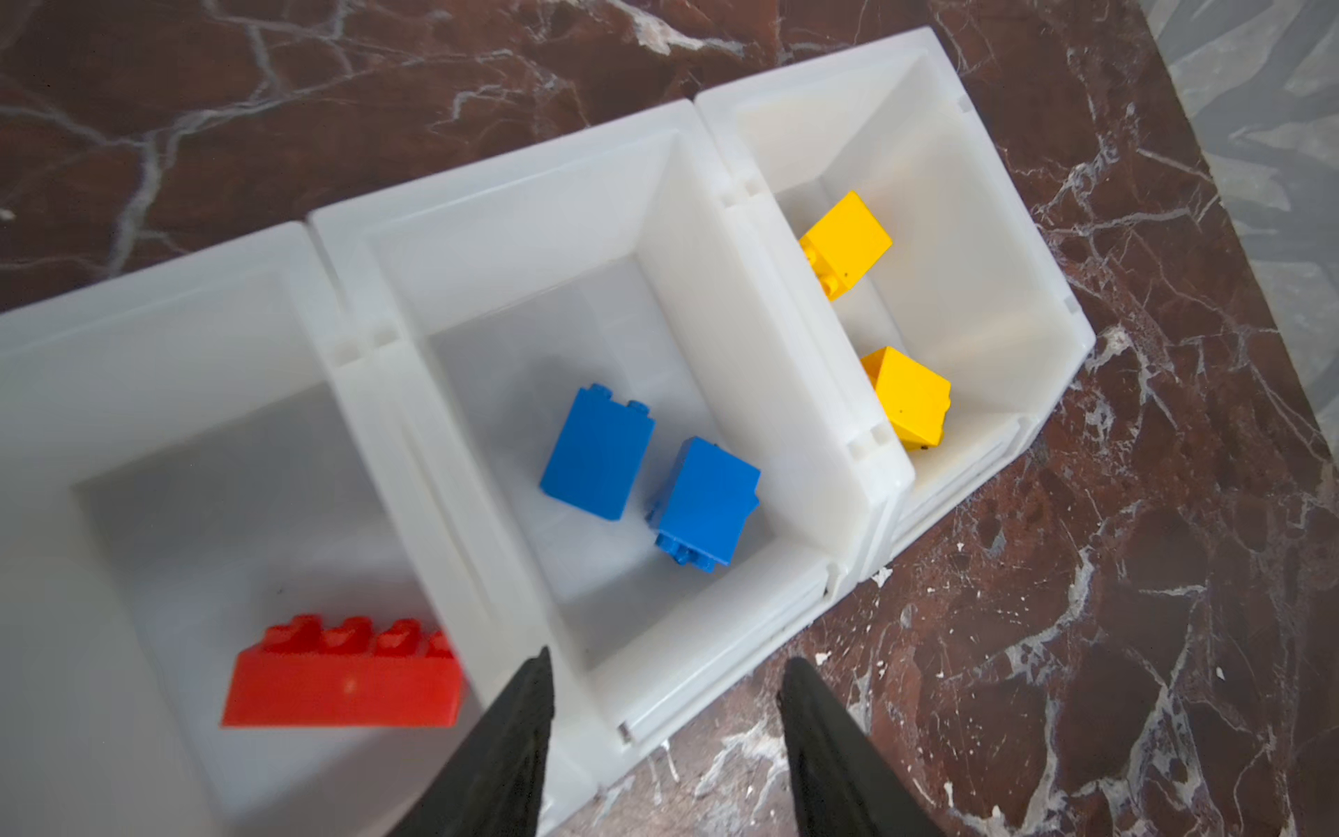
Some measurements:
<question>In the real world, how wide is the blue brick at (593, 469)?</question>
<answer>Approximately 0.031 m</answer>
<question>Estimate how far from the lens the white container at (602, 257) is.</question>
<answer>Approximately 0.213 m</answer>
<question>In this picture, how far from the camera is the square yellow brick at (844, 245)?</question>
<answer>Approximately 0.222 m</answer>
<question>What depth would a depth sensor at the camera report for the red lego at (341, 675)?</question>
<answer>Approximately 0.145 m</answer>
